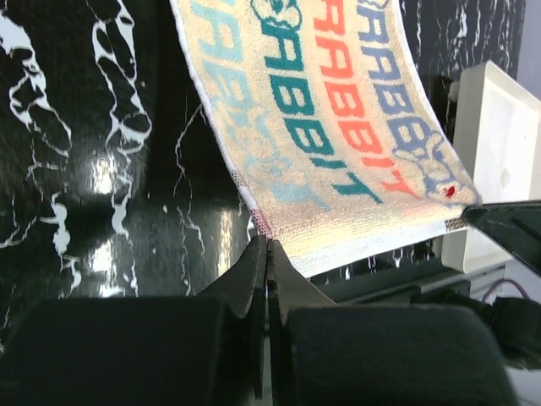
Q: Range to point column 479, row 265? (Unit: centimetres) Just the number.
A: 51.6
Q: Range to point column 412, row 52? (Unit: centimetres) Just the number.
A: 40.3
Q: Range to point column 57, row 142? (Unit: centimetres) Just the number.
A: 18.7
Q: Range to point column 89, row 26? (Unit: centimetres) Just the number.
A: 19.0
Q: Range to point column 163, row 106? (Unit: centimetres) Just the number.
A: 22.2
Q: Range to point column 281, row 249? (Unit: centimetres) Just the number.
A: 12.5
